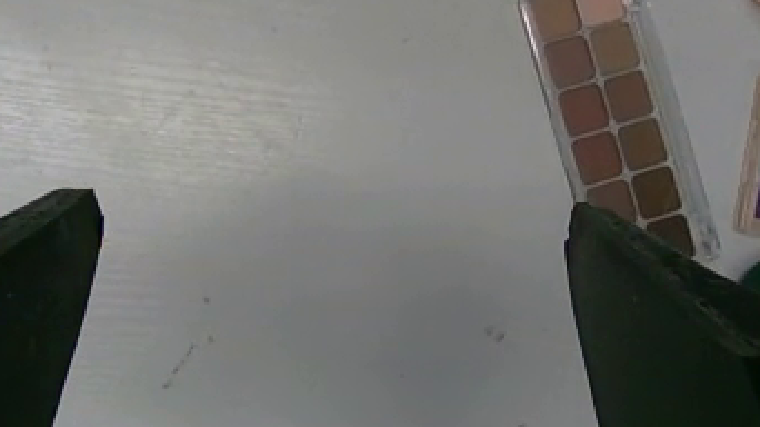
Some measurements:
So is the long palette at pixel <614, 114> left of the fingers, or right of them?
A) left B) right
B)
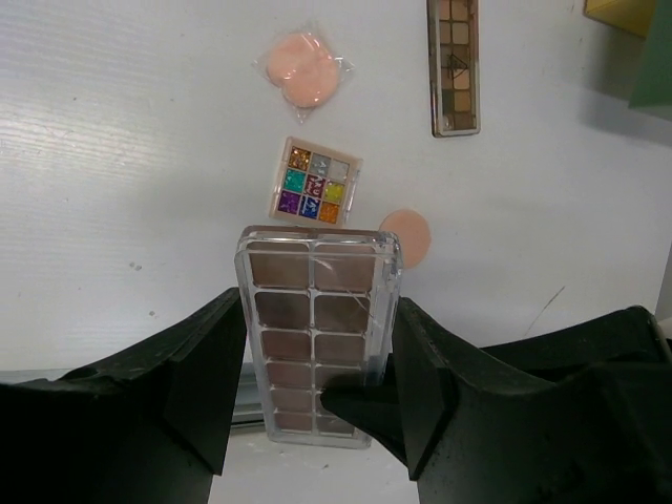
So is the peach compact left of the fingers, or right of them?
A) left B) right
B)
